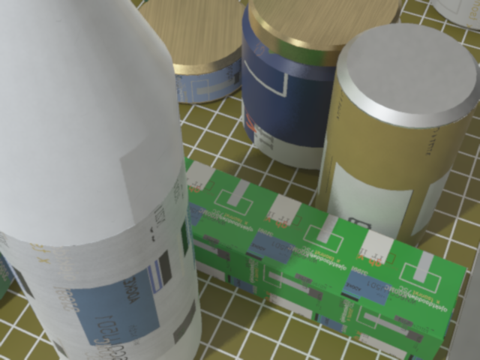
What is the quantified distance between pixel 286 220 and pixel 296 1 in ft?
0.383

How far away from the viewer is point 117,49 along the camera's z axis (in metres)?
0.190

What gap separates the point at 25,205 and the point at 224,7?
0.969 feet

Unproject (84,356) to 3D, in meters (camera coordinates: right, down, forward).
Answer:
(-0.068, 0.077, 0.302)

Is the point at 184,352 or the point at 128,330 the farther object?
the point at 184,352

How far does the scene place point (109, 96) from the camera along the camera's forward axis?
0.625 ft

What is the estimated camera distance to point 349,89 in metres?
0.305

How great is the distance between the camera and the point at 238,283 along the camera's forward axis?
0.377 metres

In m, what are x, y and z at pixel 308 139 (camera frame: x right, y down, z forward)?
(0.040, -0.024, 0.399)

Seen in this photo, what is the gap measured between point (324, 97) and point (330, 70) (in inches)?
0.68

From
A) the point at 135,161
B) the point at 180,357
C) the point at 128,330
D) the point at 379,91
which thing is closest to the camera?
the point at 135,161

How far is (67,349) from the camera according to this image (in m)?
0.303

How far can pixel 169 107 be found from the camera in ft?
0.696

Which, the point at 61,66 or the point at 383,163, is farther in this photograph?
the point at 383,163

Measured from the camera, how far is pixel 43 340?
363mm

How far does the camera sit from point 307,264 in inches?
13.60

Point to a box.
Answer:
[322,265]

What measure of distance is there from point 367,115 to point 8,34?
0.171m
